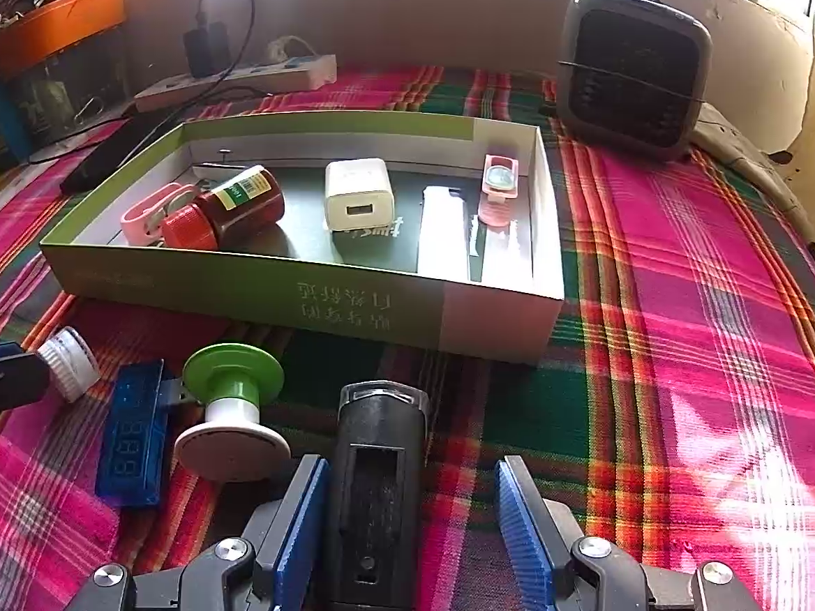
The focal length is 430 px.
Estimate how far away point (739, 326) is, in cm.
16.9
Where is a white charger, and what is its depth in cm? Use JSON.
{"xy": [359, 187], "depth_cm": 19.1}
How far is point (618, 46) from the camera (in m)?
0.227
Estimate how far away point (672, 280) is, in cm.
18.8
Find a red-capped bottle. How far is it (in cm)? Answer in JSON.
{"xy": [245, 203], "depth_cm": 17.8}
